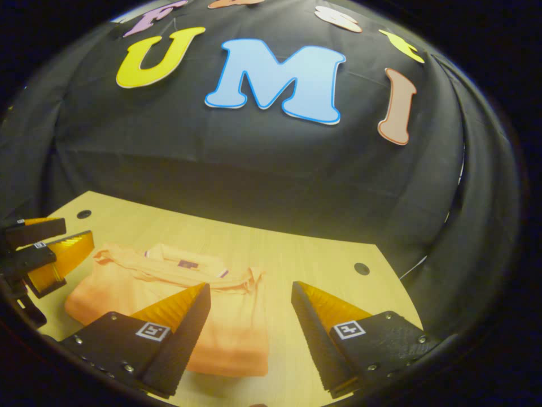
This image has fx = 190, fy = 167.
Prompt: Which of these two is further from the camera: pixel (157, 136), the shirt seen at (227, 317)?
Response: pixel (157, 136)

Prompt: distance from pixel (150, 262) to pixel (379, 230)?
Response: roughly 71.3 centimeters

Prompt: Need depth of pixel (363, 253) from the camera.
Response: roughly 52.5 centimeters

